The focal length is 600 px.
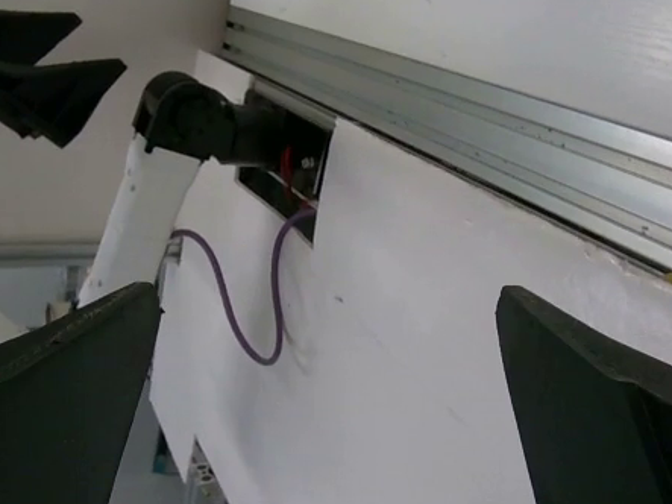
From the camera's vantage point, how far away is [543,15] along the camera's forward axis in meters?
0.347

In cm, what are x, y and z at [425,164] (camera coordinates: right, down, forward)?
(6.6, -6.4, 43.4)

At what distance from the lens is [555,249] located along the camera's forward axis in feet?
1.113

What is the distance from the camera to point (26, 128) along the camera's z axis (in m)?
0.462

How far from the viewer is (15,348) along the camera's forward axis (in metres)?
0.099

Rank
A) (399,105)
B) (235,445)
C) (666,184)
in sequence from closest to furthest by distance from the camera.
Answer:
(666,184)
(399,105)
(235,445)

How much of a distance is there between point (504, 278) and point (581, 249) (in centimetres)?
6.0

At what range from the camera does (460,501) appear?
41.5 cm

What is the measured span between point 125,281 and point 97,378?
0.503 metres

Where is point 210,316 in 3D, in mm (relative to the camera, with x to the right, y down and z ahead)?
(-172, 88, 827)

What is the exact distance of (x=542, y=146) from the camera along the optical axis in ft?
1.158

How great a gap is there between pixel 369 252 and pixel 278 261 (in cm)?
17.3

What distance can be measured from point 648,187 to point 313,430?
401mm

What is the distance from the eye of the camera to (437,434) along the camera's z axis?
0.433 m

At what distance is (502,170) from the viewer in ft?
1.250

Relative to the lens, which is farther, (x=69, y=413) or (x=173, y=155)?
(x=173, y=155)

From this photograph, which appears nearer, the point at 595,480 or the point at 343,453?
the point at 595,480

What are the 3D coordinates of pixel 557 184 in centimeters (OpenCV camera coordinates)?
(13.0, -4.0, 34.5)

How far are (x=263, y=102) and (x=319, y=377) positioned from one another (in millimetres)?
305

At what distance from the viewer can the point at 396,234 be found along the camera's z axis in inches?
18.37

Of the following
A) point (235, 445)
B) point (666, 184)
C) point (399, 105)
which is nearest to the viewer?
point (666, 184)

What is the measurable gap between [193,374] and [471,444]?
0.572 m

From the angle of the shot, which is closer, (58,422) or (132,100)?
(58,422)
